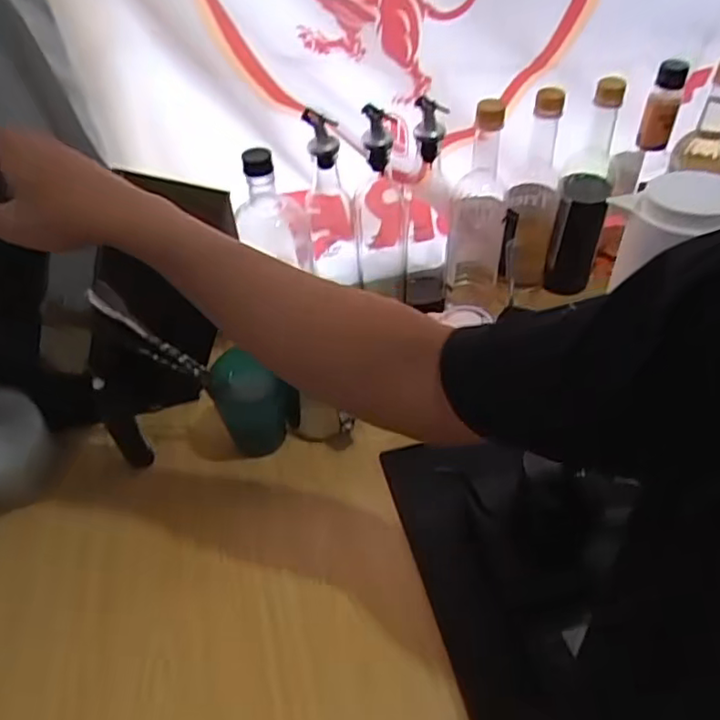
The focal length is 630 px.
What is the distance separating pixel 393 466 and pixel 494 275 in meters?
0.325

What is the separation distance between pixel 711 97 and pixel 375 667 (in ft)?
2.316

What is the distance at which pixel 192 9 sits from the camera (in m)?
0.534

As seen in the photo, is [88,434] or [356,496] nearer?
[356,496]

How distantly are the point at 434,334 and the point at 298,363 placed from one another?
9.6cm

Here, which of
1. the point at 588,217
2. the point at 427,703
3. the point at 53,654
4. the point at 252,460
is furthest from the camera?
the point at 588,217

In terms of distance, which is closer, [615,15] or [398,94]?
[615,15]

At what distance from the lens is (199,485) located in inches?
26.58

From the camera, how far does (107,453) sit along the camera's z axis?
69.5 centimetres

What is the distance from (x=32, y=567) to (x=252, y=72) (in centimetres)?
50.8

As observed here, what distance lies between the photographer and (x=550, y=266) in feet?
2.743

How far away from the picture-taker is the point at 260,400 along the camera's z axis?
0.699m

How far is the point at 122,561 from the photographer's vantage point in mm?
608

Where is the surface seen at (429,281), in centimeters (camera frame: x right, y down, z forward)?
(9.4, -10.7, 85.6)

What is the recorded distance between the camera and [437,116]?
66.2 centimetres

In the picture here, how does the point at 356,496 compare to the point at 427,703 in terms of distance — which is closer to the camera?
the point at 427,703

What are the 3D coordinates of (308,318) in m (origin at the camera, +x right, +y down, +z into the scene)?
(-0.035, -0.028, 0.433)

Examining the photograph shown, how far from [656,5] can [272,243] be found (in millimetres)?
456

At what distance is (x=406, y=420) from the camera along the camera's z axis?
44.3 centimetres

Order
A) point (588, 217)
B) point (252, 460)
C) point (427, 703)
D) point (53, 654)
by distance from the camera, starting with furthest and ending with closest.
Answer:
1. point (588, 217)
2. point (252, 460)
3. point (53, 654)
4. point (427, 703)

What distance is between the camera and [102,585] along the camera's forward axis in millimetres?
602

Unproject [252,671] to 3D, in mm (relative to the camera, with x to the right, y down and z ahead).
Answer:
(-99, 284, 579)

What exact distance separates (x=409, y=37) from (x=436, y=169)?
5.49 inches
